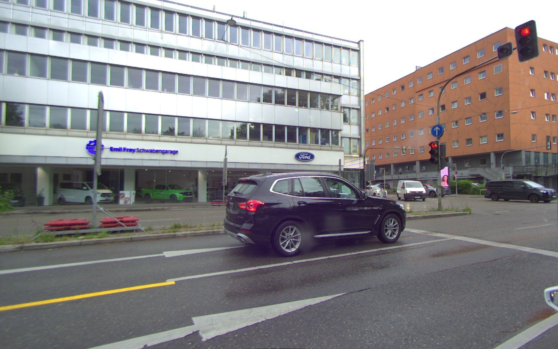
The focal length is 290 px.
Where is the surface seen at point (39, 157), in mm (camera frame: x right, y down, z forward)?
(-17218, -1297, 20406)

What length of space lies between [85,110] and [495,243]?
1012 inches

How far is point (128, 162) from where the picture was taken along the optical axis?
73.8 ft

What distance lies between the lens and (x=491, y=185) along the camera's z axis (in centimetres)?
2680

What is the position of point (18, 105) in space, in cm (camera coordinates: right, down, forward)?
(-1967, -509, 2143)

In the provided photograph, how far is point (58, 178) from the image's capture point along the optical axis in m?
28.2

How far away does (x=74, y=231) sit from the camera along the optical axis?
699 centimetres

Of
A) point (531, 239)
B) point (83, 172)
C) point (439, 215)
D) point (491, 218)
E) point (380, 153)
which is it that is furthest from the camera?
point (380, 153)

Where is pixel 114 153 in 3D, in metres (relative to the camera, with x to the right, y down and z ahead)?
(-12.84, -1.68, 22.09)

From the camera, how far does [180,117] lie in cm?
2639

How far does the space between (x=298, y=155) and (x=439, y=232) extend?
20.1 m

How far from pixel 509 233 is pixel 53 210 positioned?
22578 mm

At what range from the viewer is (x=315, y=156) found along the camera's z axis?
1124 inches

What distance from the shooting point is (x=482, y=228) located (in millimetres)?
8852

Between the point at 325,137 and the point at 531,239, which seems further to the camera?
the point at 325,137

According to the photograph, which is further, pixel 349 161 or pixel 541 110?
pixel 541 110

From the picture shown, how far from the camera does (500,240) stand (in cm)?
725

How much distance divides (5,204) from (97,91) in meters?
17.2

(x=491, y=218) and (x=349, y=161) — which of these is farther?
(x=349, y=161)

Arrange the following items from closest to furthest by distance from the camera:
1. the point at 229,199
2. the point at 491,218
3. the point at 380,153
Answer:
the point at 229,199
the point at 491,218
the point at 380,153

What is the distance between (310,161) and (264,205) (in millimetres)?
23205

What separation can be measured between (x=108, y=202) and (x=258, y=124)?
14665 mm

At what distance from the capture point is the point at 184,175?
134 ft
